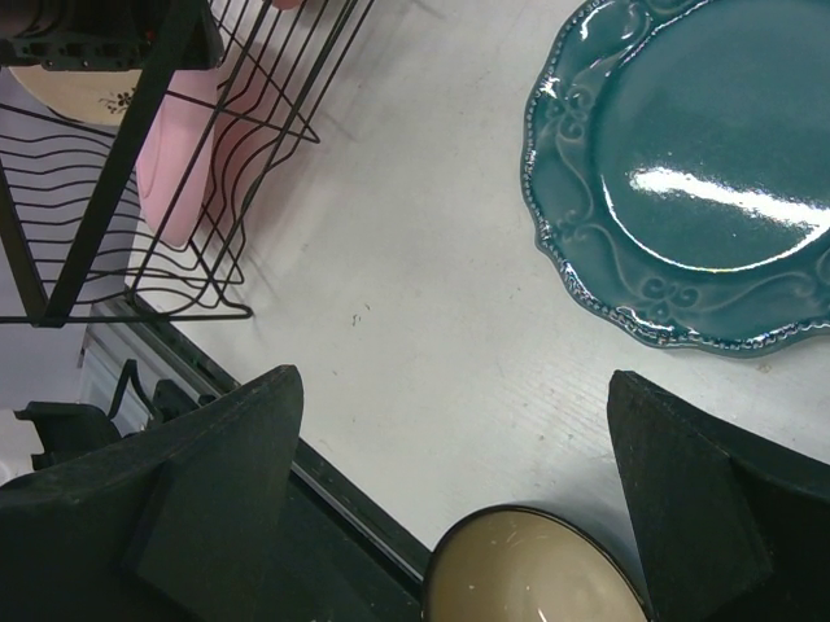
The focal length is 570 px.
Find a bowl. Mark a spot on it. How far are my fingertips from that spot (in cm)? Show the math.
Where the fingertips would meet: at (454, 379), depth ≈ 14.9 cm
Bowl: at (520, 569), depth ≈ 29.8 cm
Forward = object depth − fingertip depth = 29.8 − 14.9 = 14.9 cm
Right of the fingertips ≈ 3.2 cm
Down from the fingertips ≈ 11.9 cm
Straight-line distance = √(forward² + right² + down²) = √(14.9² + 3.2² + 11.9²) = 19.3 cm
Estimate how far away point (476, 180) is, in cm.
35.4
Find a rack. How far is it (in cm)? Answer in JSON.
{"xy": [90, 258], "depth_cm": 33.8}
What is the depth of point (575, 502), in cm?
30.6
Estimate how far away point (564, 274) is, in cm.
29.1
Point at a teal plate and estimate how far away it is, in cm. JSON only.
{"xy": [769, 154], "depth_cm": 25.0}
